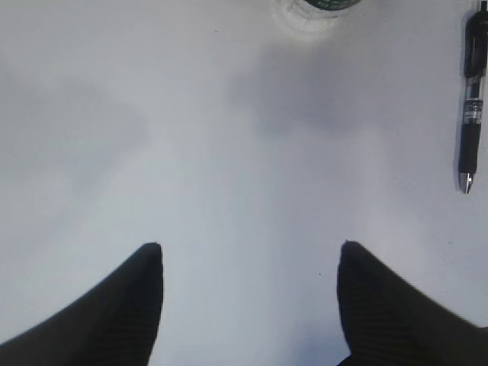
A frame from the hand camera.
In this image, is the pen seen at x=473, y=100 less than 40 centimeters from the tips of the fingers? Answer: Yep.
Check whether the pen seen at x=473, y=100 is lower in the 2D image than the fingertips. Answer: Nope.
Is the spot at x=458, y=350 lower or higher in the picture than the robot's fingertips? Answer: Lower.
